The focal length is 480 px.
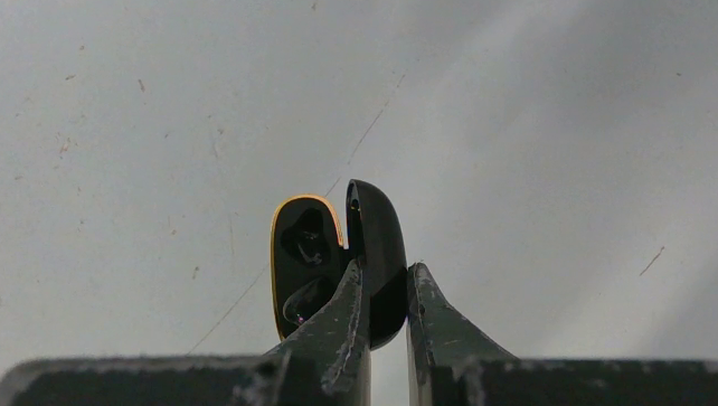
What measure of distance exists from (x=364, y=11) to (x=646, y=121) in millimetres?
195

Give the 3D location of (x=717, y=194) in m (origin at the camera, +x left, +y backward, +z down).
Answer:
(-0.244, -0.307, -0.006)

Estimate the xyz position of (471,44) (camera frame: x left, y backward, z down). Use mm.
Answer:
(-69, -292, -97)

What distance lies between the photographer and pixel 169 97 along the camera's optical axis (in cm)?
28.3

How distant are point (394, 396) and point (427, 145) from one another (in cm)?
20.6

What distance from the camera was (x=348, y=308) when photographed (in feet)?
0.33

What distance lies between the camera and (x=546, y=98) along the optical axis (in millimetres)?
296

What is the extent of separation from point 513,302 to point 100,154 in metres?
0.26

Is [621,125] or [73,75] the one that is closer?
[73,75]

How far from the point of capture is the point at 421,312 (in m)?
0.10

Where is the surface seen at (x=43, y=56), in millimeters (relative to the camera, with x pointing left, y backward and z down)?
(173, -278, -80)

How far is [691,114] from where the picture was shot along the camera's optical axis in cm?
30.3

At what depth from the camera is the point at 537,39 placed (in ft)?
0.96

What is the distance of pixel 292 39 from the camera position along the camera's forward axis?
0.28 metres

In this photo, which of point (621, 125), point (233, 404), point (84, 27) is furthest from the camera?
point (621, 125)

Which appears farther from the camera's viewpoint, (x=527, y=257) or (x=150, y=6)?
(x=527, y=257)

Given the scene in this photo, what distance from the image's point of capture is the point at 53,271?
0.933 feet

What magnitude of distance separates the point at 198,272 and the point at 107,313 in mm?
57

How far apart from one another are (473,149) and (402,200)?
5.5 centimetres

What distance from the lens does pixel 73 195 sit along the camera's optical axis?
0.28m

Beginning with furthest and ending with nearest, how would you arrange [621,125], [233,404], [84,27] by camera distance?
[621,125] > [84,27] > [233,404]

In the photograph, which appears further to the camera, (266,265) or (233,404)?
(266,265)

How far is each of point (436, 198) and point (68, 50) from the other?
224 mm
